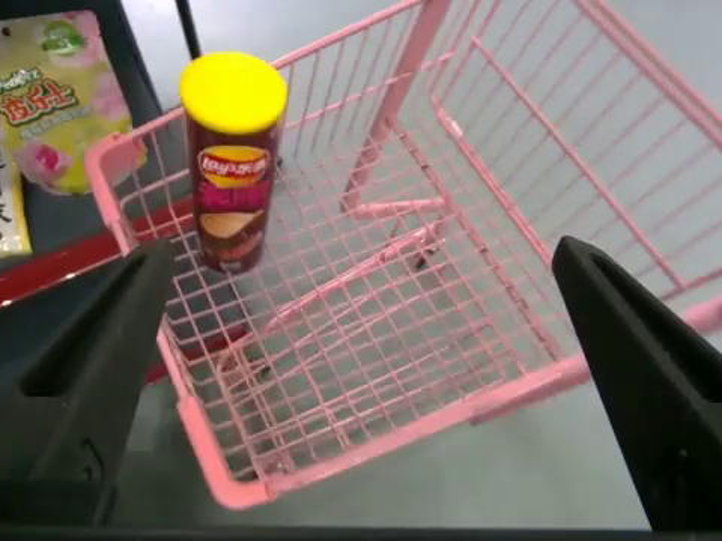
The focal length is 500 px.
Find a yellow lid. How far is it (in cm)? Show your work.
Position in the image: (232, 90)
Edge pixels: (179, 93), (286, 93)
Size in pixels = 286 - 179 = 107 px
True size ≈ 6.8 cm
Distance = focal length · true size / size in pixels = 500 · 6.8 / 107 = 31.8 cm
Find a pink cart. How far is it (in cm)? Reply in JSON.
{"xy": [497, 126], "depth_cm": 132.3}
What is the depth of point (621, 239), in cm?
123.7
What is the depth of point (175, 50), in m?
1.40
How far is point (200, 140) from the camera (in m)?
0.32
